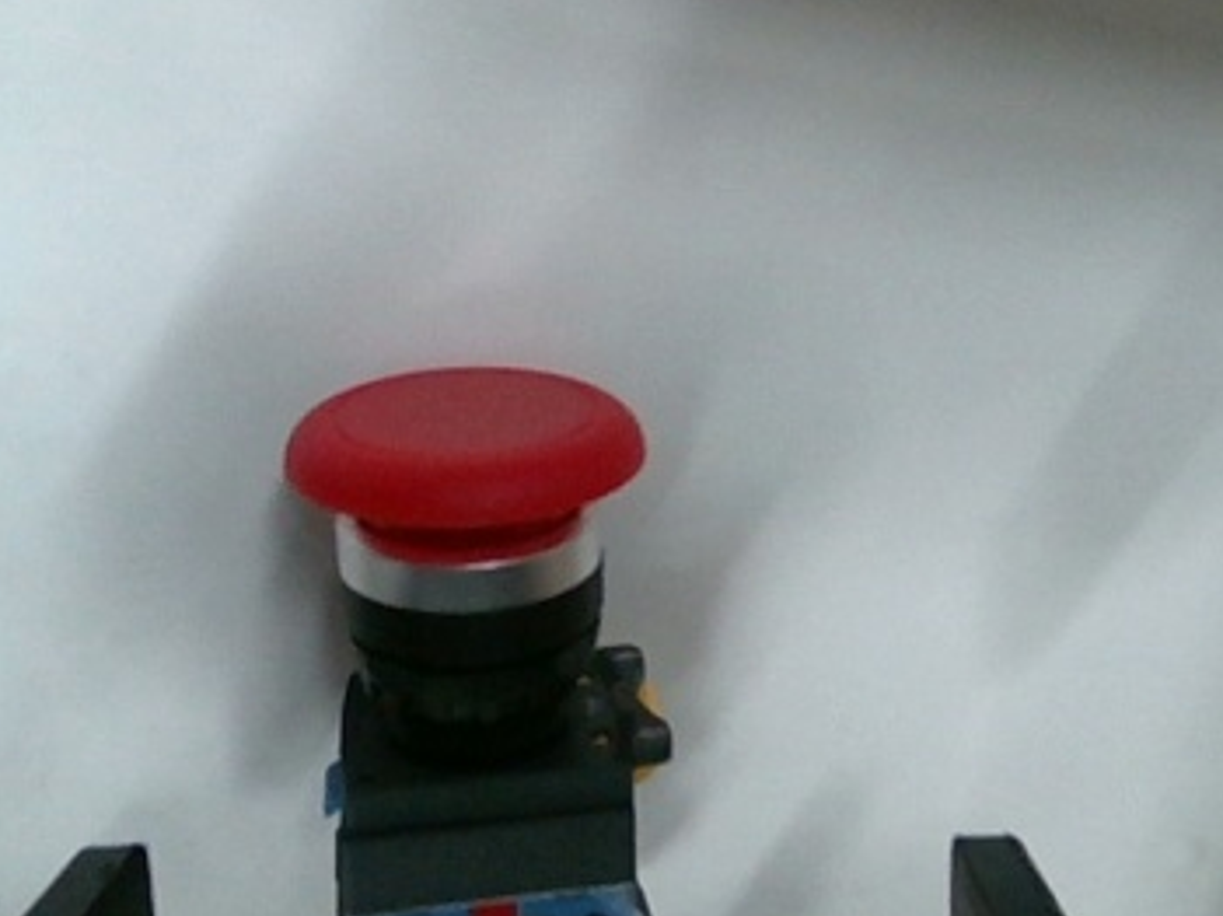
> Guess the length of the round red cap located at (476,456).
Estimated 0.040 m.
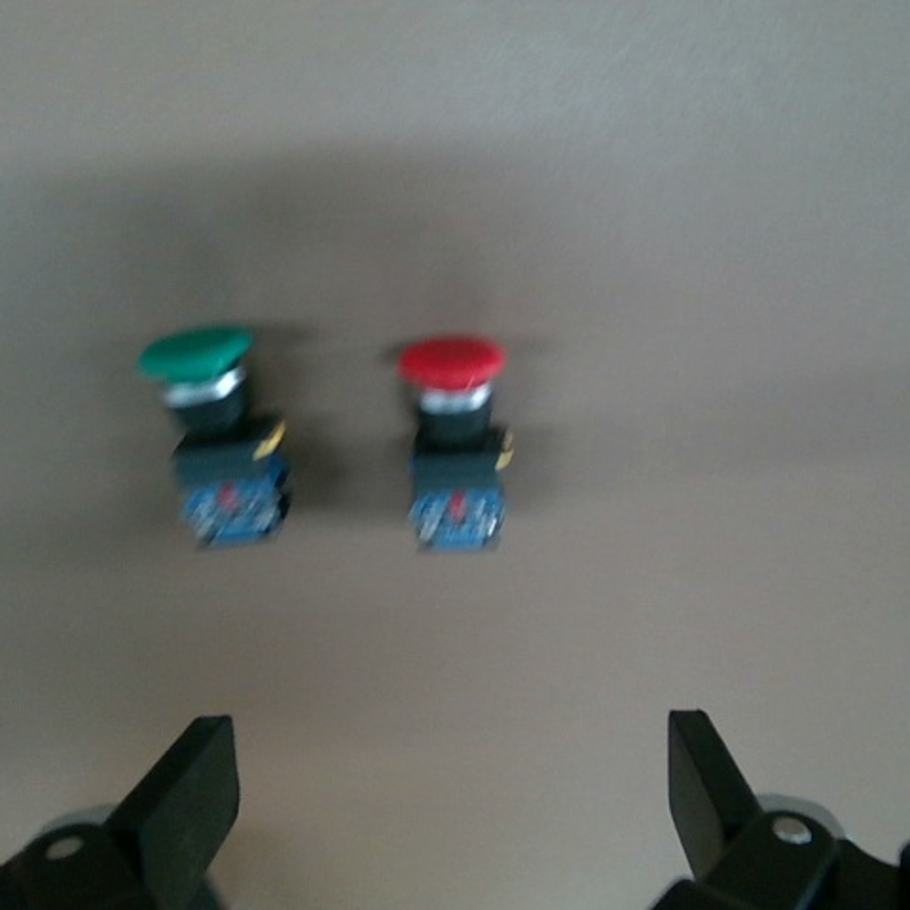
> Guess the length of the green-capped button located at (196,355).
Estimated 0.034 m.
